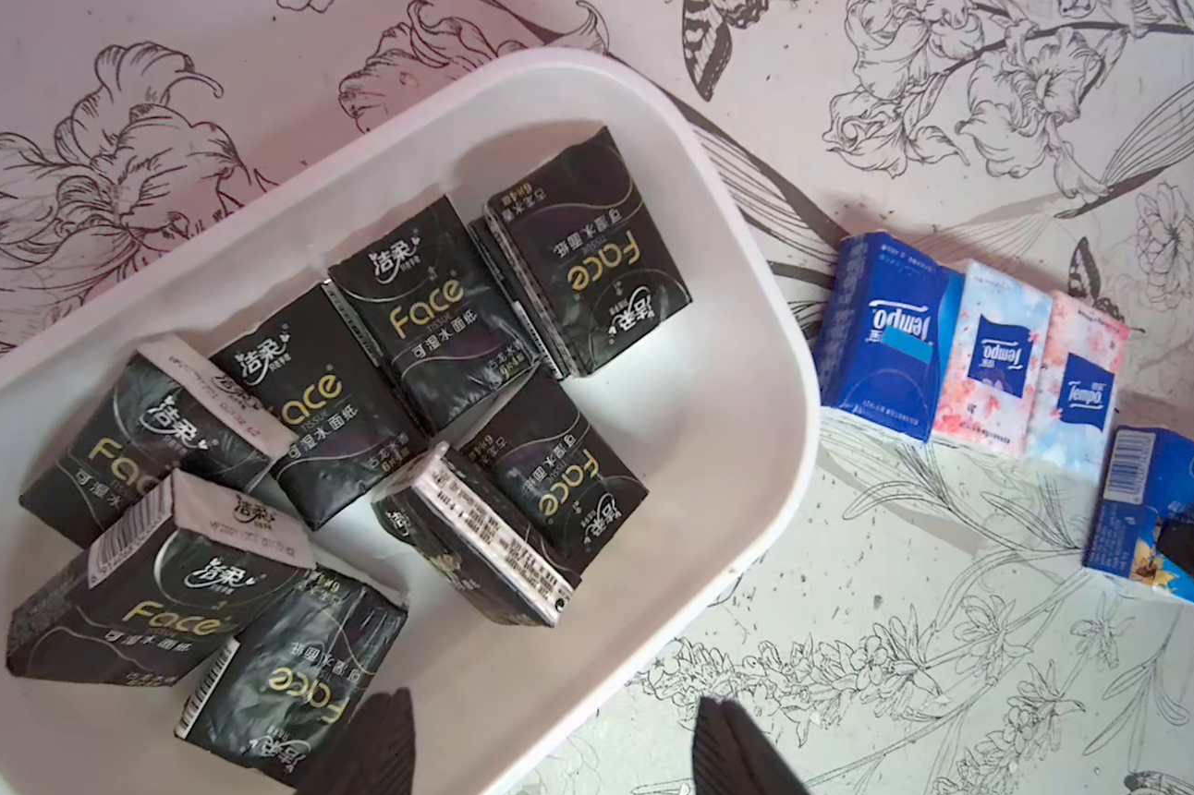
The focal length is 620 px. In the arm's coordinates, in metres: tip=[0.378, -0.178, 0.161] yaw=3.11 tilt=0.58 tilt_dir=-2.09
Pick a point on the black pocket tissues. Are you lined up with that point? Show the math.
Black pocket tissues: at (428, 317)
Going straight down, the gripper lands at: (461, 567)
Gap right in the image ≈ -0.008 m
Gap up in the image ≈ 0.075 m
Image right, in the arm's axes = (cos(yaw), sin(yaw)) = (cos(3.11), sin(3.11)) = (-1.000, 0.032)
Image up, in the arm's axes = (-sin(yaw), cos(yaw)) = (-0.032, -1.000)
Move = gap right × image right + gap up × image up = -0.008 × (-1.000, 0.032) + 0.075 × (-0.032, -1.000) = (0.006, -0.075) m
New position = tip + move = (0.378, -0.178) + (0.006, -0.075) = (0.384, -0.253) m
Distance to move = √(0.006² + (-0.075)²) = 0.075 m
Lined up (within 0.02 m)? 0.075 ≥ 0.02, so no
